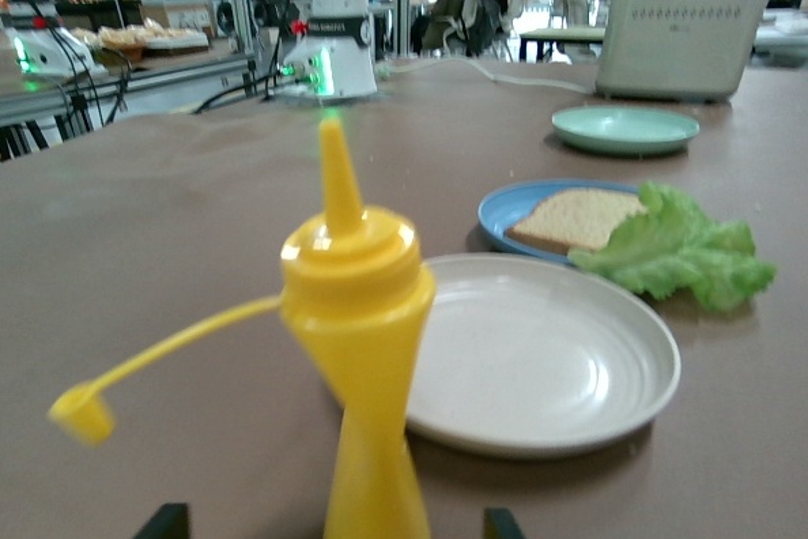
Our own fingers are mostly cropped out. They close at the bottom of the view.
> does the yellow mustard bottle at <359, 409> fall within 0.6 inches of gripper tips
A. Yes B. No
B
